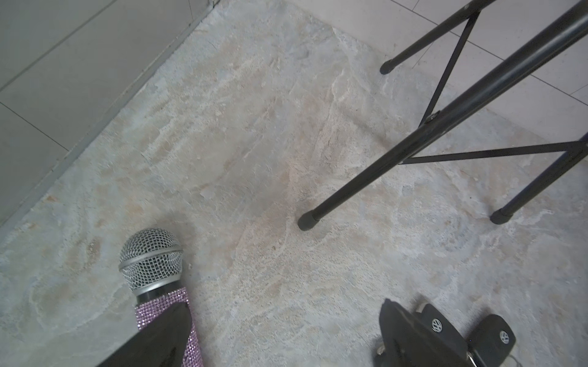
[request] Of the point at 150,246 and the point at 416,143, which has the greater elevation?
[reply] the point at 416,143
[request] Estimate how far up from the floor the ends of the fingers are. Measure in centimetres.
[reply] 13.6 cm
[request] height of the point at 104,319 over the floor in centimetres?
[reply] 0.0 cm
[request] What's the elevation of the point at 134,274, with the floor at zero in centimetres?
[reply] 4.4 cm
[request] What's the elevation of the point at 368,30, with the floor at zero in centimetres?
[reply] 1.7 cm
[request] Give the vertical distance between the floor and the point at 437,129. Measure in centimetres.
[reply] 14.0 cm
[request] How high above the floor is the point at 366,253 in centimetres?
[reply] 0.0 cm
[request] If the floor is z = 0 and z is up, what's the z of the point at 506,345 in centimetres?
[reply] 1.6 cm
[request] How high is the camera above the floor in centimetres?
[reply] 24.1 cm
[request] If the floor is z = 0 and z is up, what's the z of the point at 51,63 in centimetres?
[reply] 3.5 cm
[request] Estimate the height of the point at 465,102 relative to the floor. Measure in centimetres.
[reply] 15.8 cm
